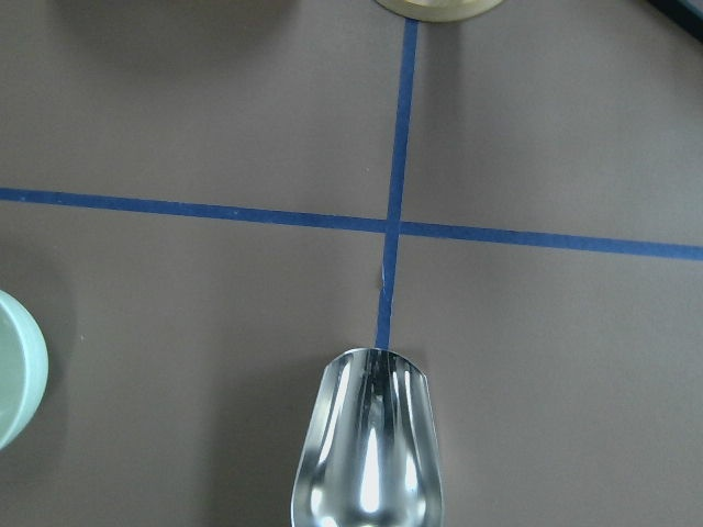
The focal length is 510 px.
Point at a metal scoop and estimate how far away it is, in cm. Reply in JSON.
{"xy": [369, 460], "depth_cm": 34.4}
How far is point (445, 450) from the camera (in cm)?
36.5
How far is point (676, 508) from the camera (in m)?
0.350
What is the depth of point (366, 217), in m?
0.378
